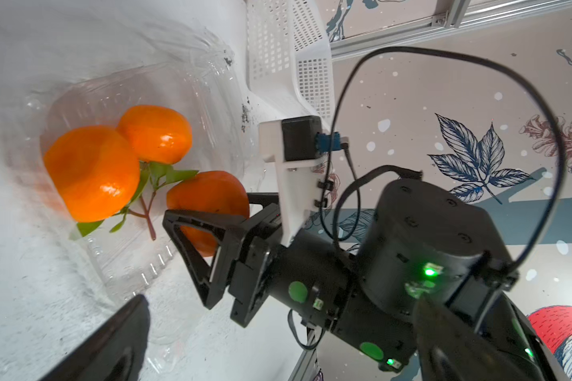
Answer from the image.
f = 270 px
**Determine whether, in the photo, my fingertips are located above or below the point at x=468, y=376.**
above

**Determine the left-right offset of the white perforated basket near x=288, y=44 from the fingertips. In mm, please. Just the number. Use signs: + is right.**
+13

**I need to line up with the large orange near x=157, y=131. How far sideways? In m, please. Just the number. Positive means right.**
-0.100

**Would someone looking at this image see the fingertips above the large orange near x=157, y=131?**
no

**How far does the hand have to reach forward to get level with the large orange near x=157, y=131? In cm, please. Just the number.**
14.2

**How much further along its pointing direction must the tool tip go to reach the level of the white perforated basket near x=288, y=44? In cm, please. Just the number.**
40.6

